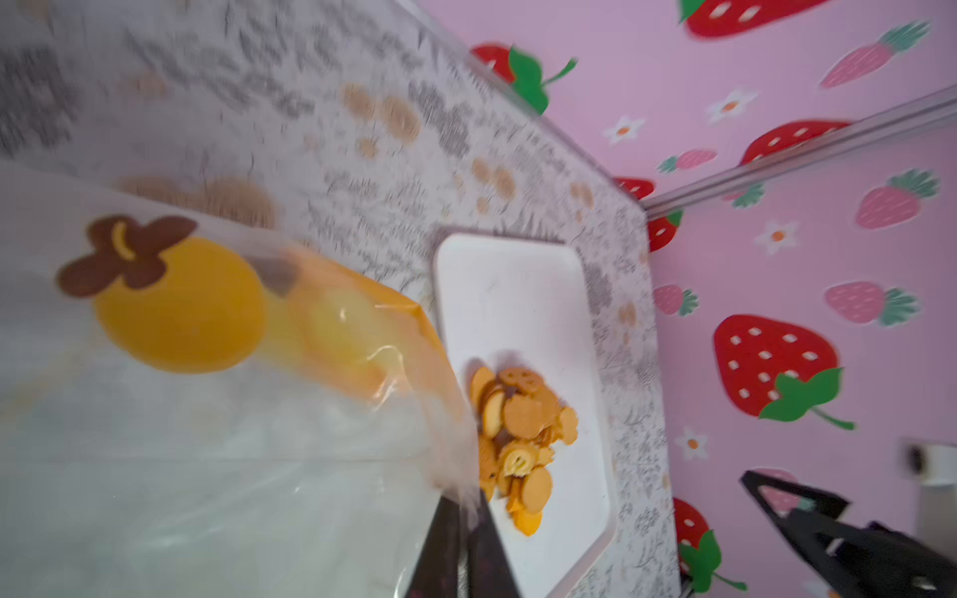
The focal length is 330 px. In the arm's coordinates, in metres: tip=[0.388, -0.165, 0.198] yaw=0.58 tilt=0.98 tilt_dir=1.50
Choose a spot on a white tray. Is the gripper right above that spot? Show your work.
White tray: pixel (510, 287)
Spot straight below the gripper: (287, 446)
Gap right in the picture ≈ 0.218 m
Gap up in the picture ≈ 0.147 m
Picture right, in the arm's axes = (cos(yaw), sin(yaw)) = (cos(0.58), sin(0.58)) = (0.836, 0.548)
Picture up, in the arm's axes = (-sin(yaw), cos(yaw)) = (-0.548, 0.836)
Move = gap right · picture right + gap up · picture up = 0.218 · (0.836, 0.548) + 0.147 · (-0.548, 0.836) = (0.102, 0.242) m
Goal = tip + move = (0.388, -0.165) + (0.102, 0.242) = (0.490, 0.077) m
Length of the move = √(0.102² + 0.242²) = 0.263 m
Lined up (within 0.02 m)? 0.263 ≥ 0.02, so no
